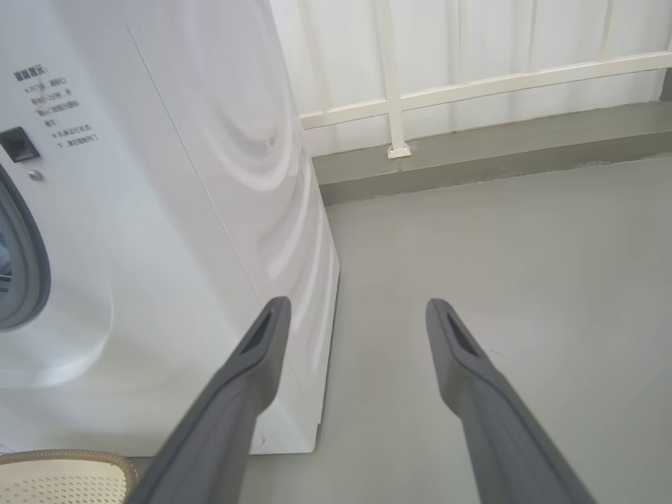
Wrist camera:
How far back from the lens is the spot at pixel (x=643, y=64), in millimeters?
824
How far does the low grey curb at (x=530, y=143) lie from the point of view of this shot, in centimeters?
87.6
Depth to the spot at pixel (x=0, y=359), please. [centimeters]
39.2
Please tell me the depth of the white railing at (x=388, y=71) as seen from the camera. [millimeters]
889
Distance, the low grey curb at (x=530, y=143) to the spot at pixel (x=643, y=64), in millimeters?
354
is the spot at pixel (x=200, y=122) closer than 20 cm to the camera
No
